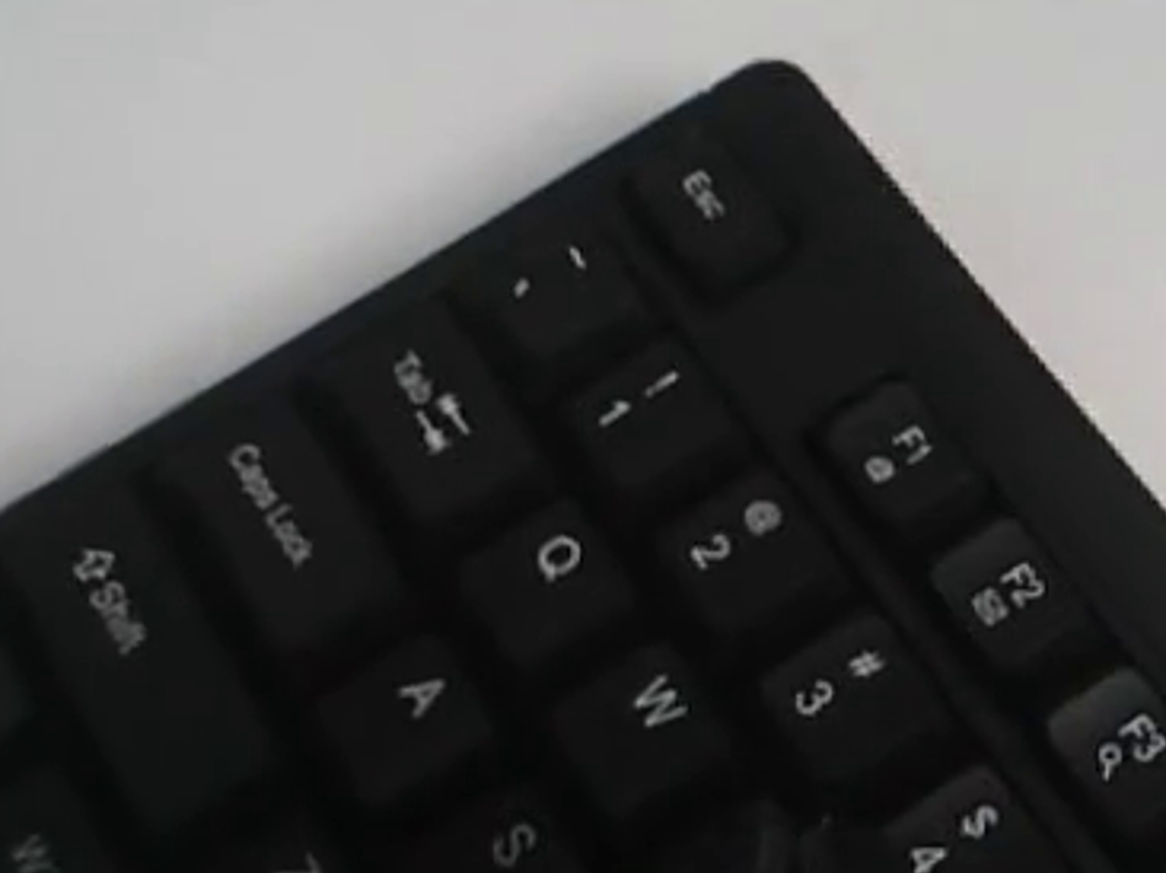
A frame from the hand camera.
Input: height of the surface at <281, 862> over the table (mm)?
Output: 16 millimeters.
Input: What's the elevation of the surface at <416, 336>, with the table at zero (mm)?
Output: 17 millimeters.
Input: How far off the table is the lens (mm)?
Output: 169 millimeters.
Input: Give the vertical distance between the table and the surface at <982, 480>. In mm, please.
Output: 19 millimeters.
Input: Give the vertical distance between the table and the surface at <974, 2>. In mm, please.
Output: 0 millimeters.
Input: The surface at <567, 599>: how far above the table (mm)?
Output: 18 millimeters.
